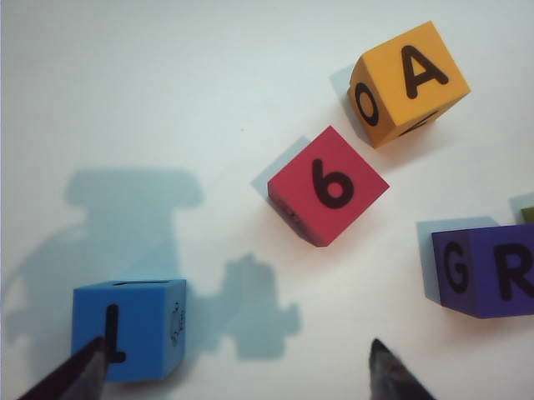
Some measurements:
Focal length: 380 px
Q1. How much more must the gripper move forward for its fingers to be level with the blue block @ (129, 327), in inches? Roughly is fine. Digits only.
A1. 3

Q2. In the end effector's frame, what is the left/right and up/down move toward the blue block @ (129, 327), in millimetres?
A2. 70 left, 80 down

